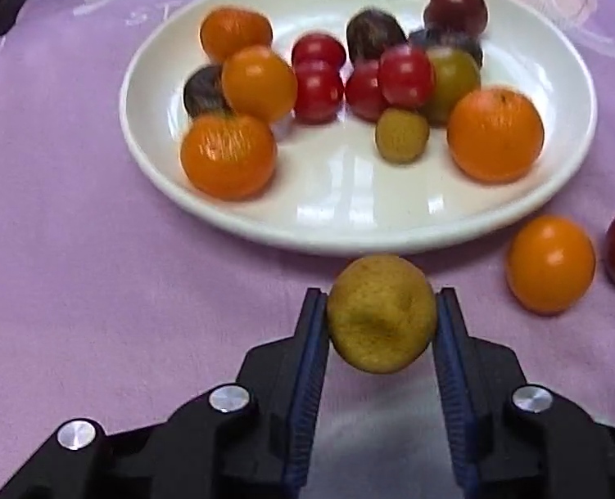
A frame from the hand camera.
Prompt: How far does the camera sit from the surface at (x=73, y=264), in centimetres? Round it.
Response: 22 centimetres

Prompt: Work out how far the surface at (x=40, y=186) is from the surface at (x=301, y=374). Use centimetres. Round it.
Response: 23 centimetres

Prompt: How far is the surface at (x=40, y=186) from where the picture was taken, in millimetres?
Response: 253 millimetres

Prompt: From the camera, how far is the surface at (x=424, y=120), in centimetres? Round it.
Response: 22 centimetres

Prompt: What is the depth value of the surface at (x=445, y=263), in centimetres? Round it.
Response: 21 centimetres

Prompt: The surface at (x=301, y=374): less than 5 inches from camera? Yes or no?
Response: Yes

